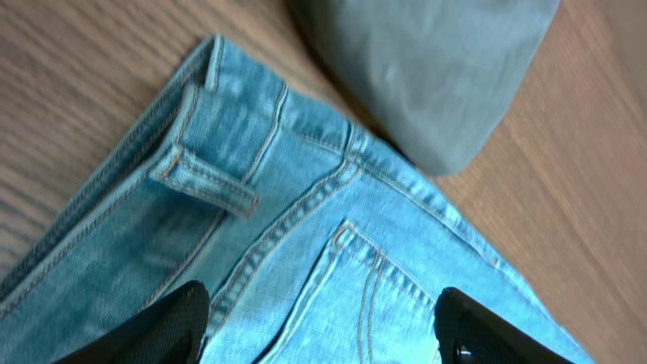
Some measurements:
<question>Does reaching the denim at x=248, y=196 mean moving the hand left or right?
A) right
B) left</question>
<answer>B)</answer>
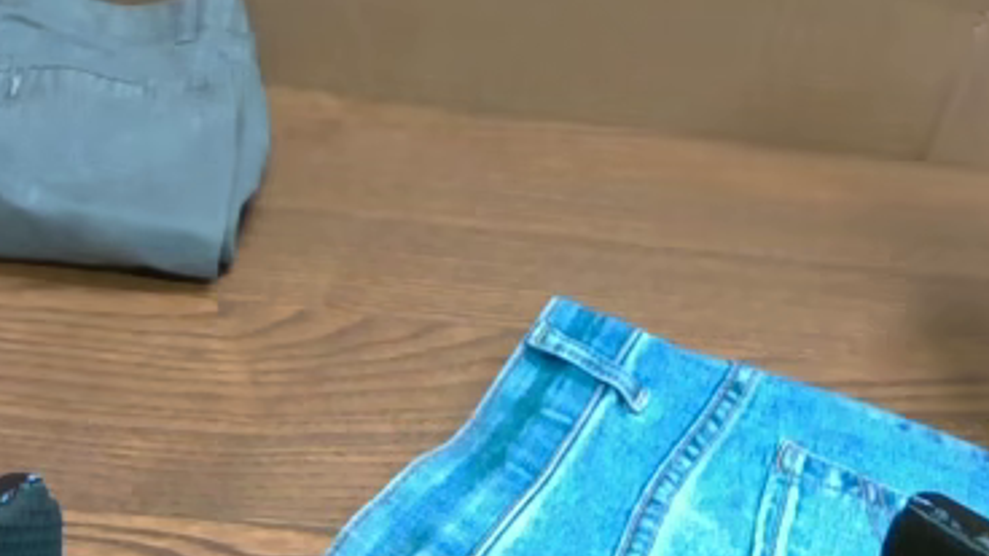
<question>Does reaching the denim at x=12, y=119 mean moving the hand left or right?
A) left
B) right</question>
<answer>A)</answer>
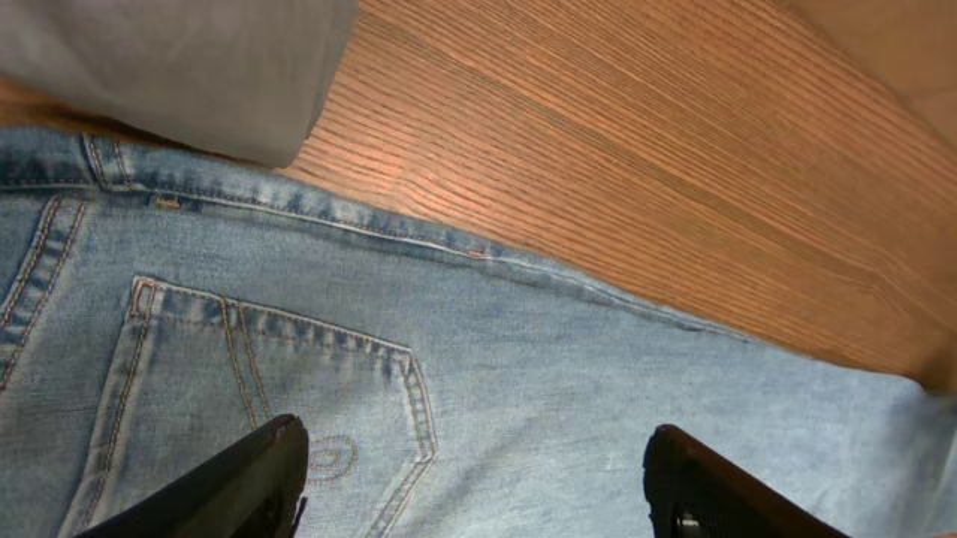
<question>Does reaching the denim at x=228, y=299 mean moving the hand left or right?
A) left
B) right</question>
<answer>A)</answer>
